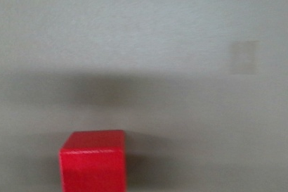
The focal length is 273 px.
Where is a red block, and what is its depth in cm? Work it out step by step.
Pixel: (93, 168)
Endpoints: (59, 170), (125, 167)
Apparent size = √((125 − 59)² + (170 − 167)²) = 66 px
True size ≈ 4.8 cm
Distance = focal length × true size / apparent size = 273 × 4.8 / 66 = 19.9 cm
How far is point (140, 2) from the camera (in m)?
0.23
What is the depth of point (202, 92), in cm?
24.4
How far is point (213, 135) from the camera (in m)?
0.25
